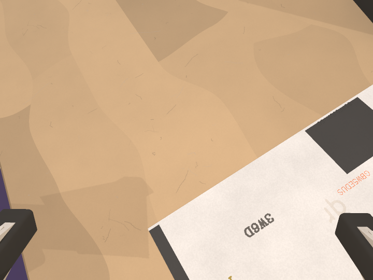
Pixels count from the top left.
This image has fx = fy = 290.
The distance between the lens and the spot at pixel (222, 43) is 21.8 cm.
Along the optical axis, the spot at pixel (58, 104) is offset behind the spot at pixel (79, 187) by 3.2 cm.
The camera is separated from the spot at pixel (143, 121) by 19.5 cm.
